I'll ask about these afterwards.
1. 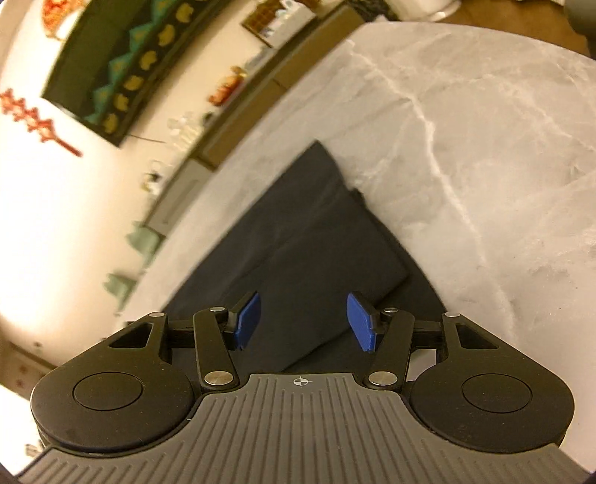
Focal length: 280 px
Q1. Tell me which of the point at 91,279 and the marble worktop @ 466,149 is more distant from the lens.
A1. point at 91,279

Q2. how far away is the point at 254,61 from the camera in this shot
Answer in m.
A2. 1.380

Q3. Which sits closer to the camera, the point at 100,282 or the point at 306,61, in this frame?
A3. point at 306,61

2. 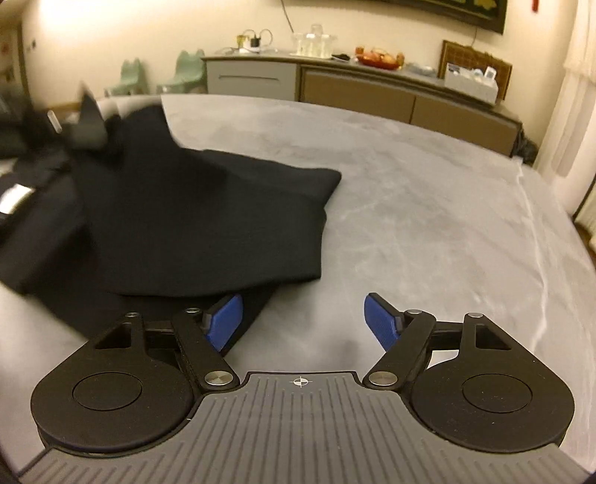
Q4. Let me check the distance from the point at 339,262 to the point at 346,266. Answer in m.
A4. 0.006

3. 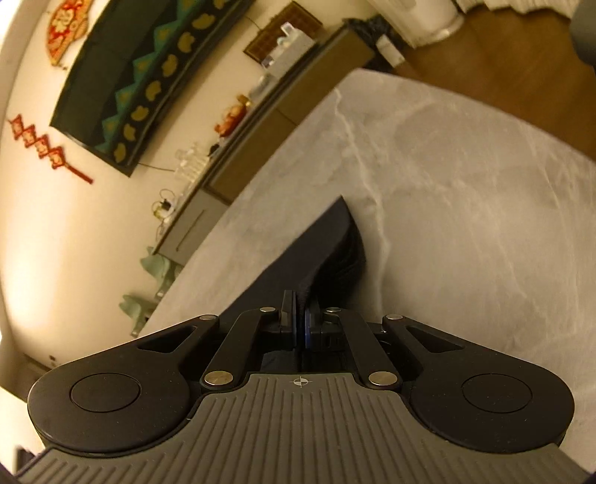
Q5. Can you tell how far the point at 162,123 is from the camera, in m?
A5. 1.597

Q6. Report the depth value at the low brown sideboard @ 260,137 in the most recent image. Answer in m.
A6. 1.405

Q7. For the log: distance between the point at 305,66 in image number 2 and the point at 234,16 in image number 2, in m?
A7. 0.847

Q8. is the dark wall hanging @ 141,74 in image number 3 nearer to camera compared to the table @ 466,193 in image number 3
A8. nope

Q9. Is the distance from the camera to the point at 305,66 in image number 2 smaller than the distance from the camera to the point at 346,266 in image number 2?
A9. nope

